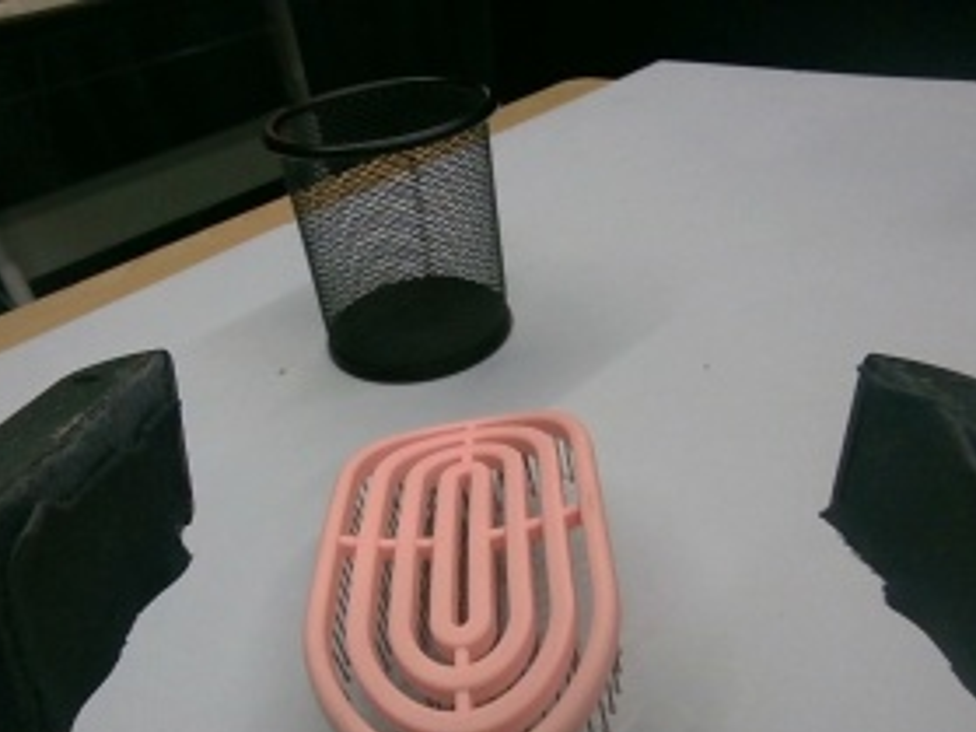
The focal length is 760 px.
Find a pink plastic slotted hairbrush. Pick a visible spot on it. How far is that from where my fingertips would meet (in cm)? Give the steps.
Where the fingertips would meet: pixel (529, 433), depth ≈ 11.2 cm
Pink plastic slotted hairbrush: pixel (463, 611), depth ≈ 17.8 cm
Forward = object depth - fingertip depth = 17.8 - 11.2 = 6.6 cm
Right of the fingertips ≈ -1.0 cm
Down from the fingertips ≈ 4.3 cm
Distance = √(forward² + right² + down²) = √(6.6² + (-1.0)² + 4.3²) = 7.9 cm
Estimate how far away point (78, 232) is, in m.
1.590
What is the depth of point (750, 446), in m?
0.256
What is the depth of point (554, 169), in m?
0.491
